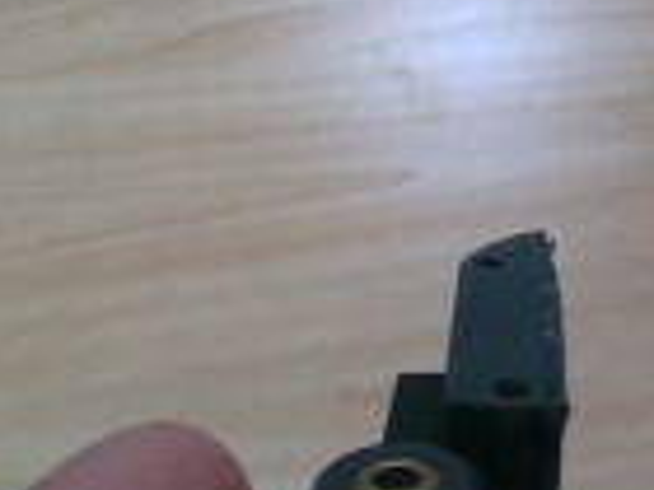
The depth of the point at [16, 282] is 22.4 cm.
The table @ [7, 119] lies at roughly 25.6 cm from the camera.
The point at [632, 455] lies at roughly 18.9 cm from the camera.
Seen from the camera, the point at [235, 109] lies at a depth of 25.7 cm.
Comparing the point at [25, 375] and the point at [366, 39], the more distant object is the point at [366, 39].
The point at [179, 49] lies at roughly 27.2 cm from the camera.
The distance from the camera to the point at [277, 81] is 26.2 cm.
